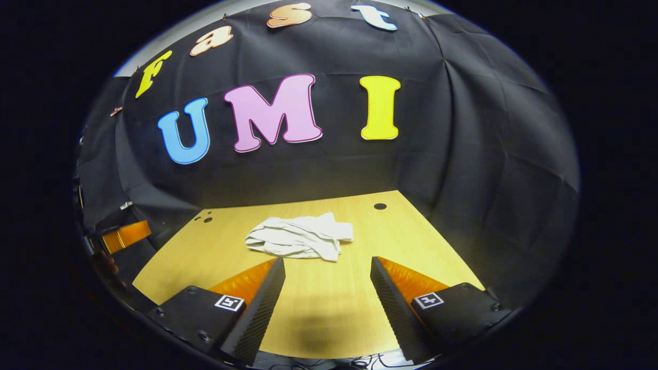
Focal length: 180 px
1. How far is the point at (335,263) from where the picture was taken? Tell me briefly.
Close to 17.1 inches.
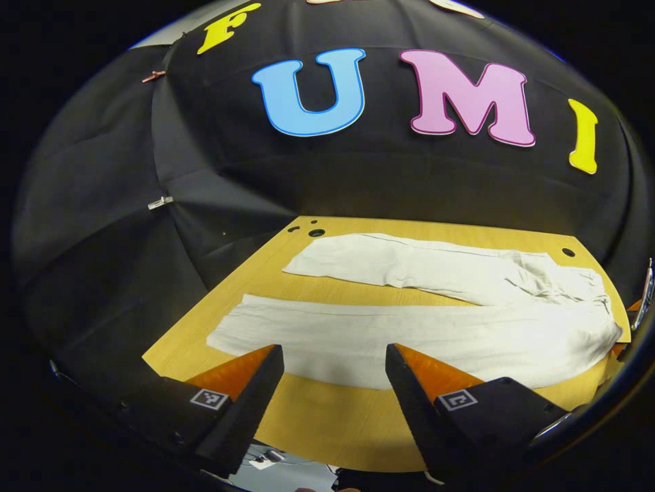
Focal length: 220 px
2. How far is the point at (329,171) from where the picture was taken? Tell me briefly.
Close to 24.5 inches.
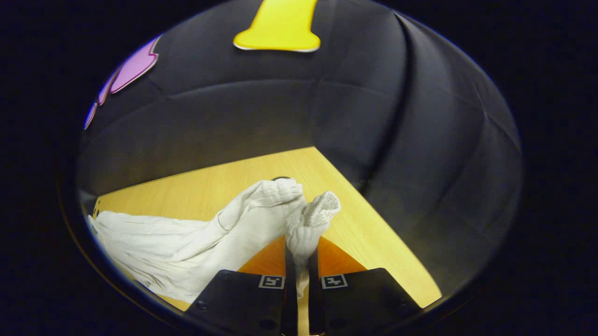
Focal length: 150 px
3. How far is the table at pixel (210,187) from where the picture was taken? Tell me briefly.
Close to 13.5 inches.
